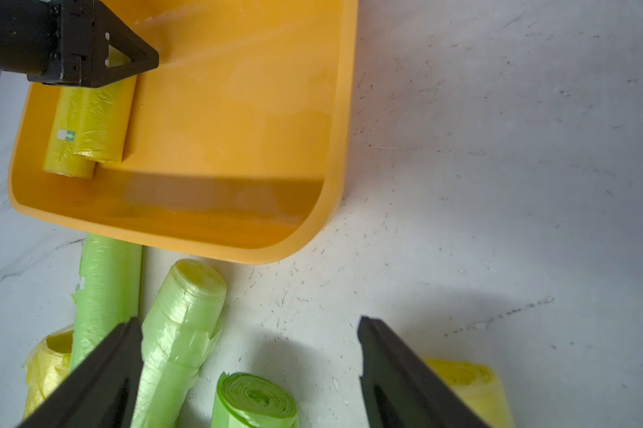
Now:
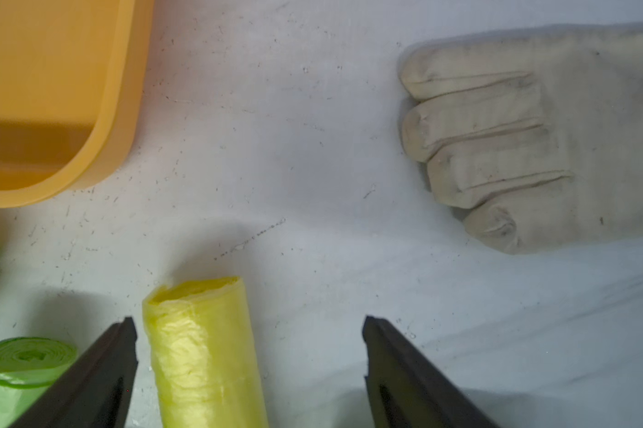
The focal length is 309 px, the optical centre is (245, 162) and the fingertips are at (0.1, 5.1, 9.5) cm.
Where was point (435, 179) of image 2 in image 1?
out of view
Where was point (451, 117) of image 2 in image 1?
out of view
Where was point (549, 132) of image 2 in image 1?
out of view
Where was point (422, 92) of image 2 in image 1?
out of view
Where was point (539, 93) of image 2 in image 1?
out of view
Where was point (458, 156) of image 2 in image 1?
out of view
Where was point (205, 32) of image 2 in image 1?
[409, 71]
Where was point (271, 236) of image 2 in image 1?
[530, 318]
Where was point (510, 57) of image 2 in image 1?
out of view
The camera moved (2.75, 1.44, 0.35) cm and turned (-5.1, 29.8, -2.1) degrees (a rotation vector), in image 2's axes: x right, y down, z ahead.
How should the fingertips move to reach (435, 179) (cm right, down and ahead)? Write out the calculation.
In image 1: out of view, so can't triangulate
Estimated depth ≈ 20.8 cm
Right of the camera = (x − centre x) × depth / focal length = (435 − 245) × 20.8 / 309 = 12.8 cm
Down from the camera = (y − centre y) × depth / focal length = (179 − 162) × 20.8 / 309 = 1.1 cm
Offset = (right, down, depth) − fingertips = (12.8, 1.1, 20.8) − (0.1, 5.1, 9.5) = (12.7, -4.0, 11.3) cm
If I closed now, would that point be between the fingertips? no
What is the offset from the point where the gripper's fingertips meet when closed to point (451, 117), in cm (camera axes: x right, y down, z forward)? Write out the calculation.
In image 1: out of view, so can't triangulate
Estimated depth ≈ 21.2 cm
Right of the camera ≈ 14.1 cm
Down from the camera ≈ -2.9 cm
Offset = (right, down, depth) − fingertips = (14.1, -2.9, 21.2) − (0.1, 5.1, 9.5) = (14.0, -8.0, 11.7) cm
If I closed now, would that point be between the fingertips? no
